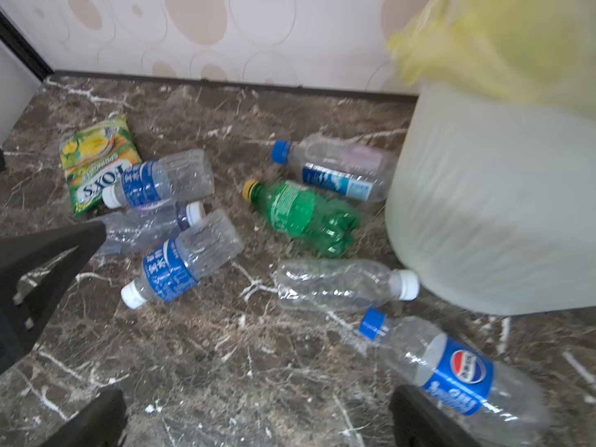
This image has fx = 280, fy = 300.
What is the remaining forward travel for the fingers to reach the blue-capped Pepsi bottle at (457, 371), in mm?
110 millimetres

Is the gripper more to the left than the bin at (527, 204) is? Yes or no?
yes

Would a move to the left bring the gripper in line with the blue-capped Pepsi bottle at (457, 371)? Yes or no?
no

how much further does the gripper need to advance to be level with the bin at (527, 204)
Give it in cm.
8.4 centimetres

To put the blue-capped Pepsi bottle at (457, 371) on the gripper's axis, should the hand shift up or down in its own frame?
down

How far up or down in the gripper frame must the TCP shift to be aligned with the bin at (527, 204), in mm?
37 millimetres up

